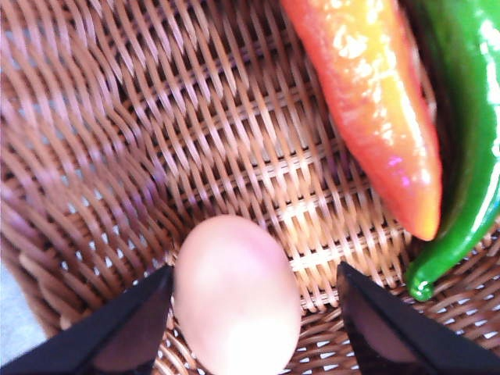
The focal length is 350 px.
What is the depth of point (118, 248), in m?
0.118
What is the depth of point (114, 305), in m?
0.093
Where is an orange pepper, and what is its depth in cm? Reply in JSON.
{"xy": [355, 39], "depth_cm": 10.3}
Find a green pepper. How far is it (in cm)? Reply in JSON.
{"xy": [458, 30], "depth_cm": 10.6}
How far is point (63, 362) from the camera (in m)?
0.069
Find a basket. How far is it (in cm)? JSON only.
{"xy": [157, 116], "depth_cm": 13.6}
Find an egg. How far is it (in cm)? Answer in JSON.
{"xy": [237, 296], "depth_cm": 11.0}
